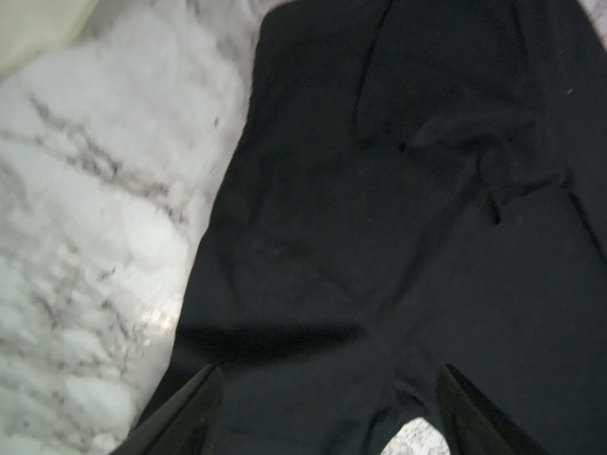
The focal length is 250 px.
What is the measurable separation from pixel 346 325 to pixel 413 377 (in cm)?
7.6

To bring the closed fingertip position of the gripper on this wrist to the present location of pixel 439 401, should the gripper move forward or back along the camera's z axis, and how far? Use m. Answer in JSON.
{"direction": "back", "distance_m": 0.019}

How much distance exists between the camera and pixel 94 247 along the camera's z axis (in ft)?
0.567

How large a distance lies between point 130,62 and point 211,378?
0.594 ft

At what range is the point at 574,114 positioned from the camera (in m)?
0.214

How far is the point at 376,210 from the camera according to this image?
199 millimetres

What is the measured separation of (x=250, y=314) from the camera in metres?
0.190

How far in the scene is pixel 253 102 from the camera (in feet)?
0.584

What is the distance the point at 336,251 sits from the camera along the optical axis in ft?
0.642

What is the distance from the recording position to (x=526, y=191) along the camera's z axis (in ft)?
0.691

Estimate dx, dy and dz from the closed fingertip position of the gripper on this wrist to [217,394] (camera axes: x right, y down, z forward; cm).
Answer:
(-4.0, 0.6, 0.2)

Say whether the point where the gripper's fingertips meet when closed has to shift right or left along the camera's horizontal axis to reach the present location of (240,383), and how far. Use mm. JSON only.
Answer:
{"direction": "left", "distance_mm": 55}

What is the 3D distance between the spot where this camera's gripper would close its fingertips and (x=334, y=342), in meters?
0.112

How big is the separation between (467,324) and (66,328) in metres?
0.299

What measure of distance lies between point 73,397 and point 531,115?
15.97 inches

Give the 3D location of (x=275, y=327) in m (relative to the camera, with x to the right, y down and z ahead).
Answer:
(-0.020, 0.070, 0.193)

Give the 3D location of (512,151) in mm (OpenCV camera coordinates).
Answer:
(181, -61, 205)

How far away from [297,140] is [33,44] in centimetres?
14.6

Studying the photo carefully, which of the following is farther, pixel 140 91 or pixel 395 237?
pixel 395 237

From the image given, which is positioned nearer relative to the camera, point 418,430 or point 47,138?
point 47,138

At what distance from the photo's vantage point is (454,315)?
20.9 centimetres

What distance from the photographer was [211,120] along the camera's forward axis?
0.585 feet

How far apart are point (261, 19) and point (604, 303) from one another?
1.265 ft

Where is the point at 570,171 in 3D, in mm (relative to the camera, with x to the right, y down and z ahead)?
(250, -50, 216)
